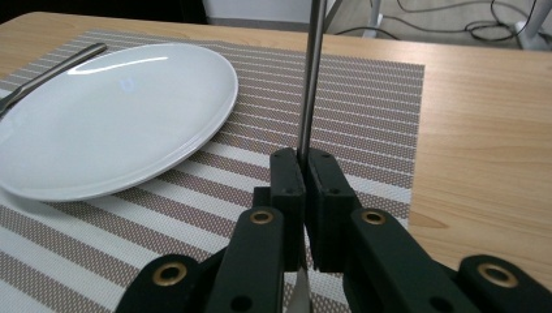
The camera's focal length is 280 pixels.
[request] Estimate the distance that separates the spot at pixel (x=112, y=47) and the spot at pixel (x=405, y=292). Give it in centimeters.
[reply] 42.1
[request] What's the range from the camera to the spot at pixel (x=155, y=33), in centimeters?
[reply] 37.9
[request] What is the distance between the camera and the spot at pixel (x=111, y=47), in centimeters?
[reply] 36.0
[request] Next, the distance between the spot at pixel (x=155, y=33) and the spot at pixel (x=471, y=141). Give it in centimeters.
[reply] 38.3
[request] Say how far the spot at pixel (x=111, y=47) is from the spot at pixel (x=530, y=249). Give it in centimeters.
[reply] 44.6
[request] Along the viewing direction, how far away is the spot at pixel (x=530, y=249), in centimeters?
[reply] 14.6
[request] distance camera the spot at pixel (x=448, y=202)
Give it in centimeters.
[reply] 16.8
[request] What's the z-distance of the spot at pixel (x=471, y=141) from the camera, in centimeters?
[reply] 19.9
